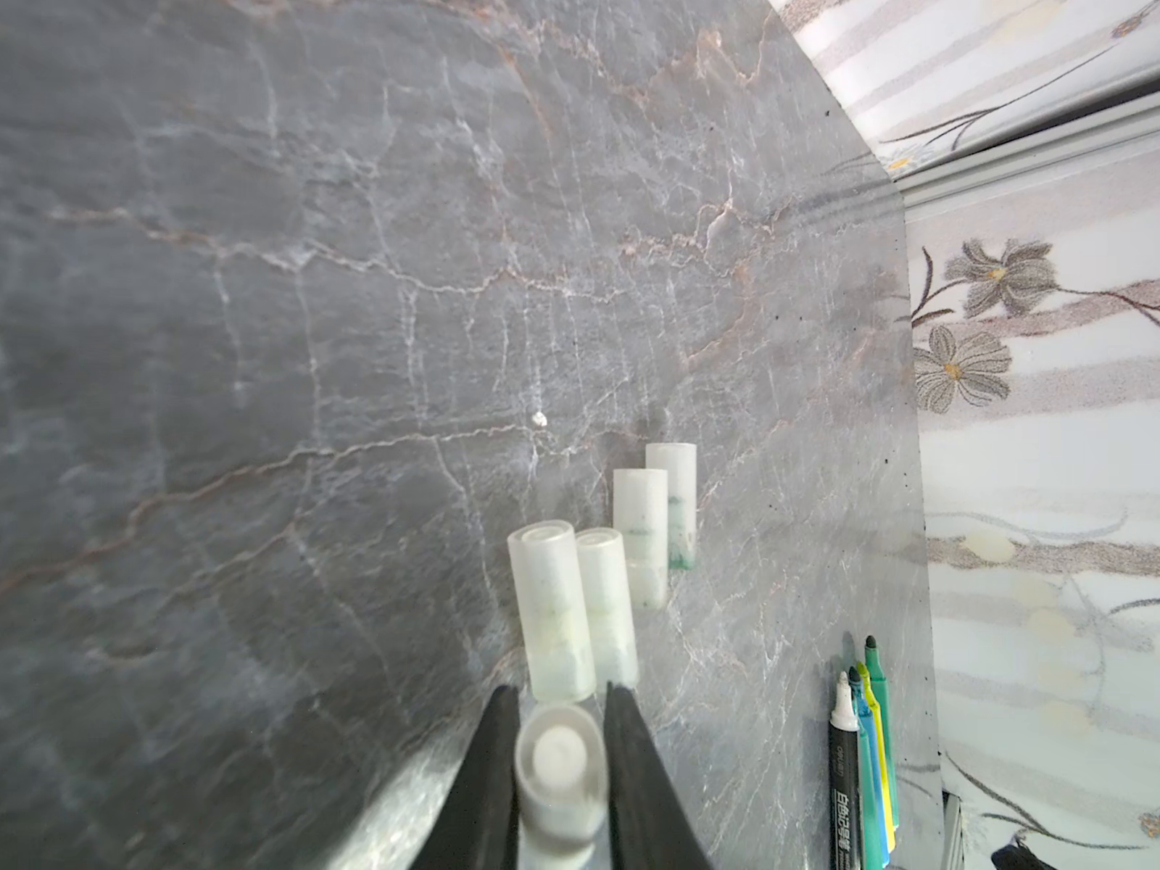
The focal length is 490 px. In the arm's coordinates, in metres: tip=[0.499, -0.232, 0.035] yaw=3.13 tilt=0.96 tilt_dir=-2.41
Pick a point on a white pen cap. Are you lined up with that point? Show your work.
White pen cap: at (559, 760)
Spot straight below the gripper: (562, 711)
Gap right in the picture ≈ -0.015 m
Gap up in the picture ≈ 0.002 m
Picture right, in the arm's axes = (cos(yaw), sin(yaw)) = (cos(3.13), sin(3.13)) = (-1.000, 0.012)
Picture up, in the arm's axes = (-sin(yaw), cos(yaw)) = (-0.012, -1.000)
Move = gap right × picture right + gap up × picture up = -0.015 × (-1.000, 0.012) + 0.002 × (-0.012, -1.000) = (0.015, -0.002) m
Target = tip + move = (0.499, -0.232) + (0.015, -0.002) = (0.514, -0.234) m
Length of the move = √(0.015² + (-0.002)²) = 0.015 m
Lined up (within 0.02 m)? 0.015 < 0.02, so yes
